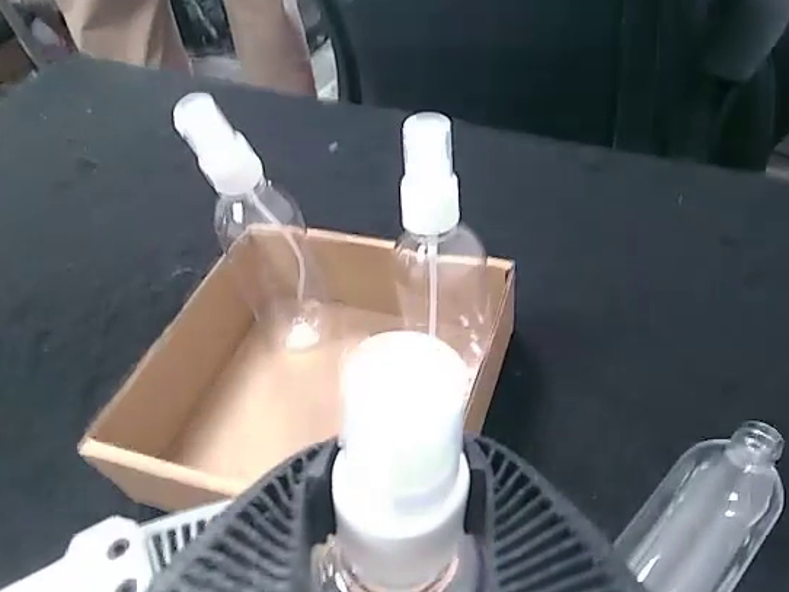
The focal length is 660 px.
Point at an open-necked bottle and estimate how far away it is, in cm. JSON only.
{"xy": [709, 508], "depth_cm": 25.0}
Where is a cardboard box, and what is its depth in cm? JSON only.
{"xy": [149, 435], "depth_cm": 30.7}
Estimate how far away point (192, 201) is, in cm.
42.4
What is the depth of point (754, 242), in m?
0.35
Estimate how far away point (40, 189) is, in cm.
45.1
